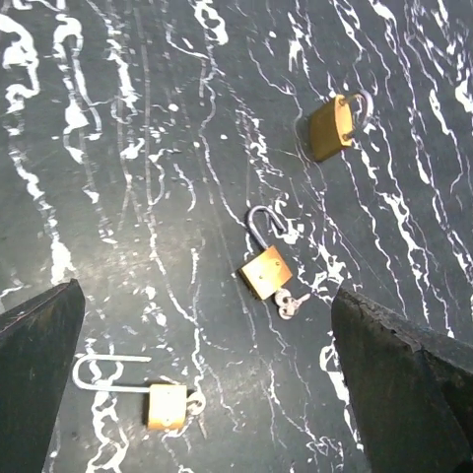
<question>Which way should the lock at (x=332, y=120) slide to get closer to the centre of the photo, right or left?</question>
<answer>left</answer>
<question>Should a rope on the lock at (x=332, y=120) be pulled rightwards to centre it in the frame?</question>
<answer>no</answer>
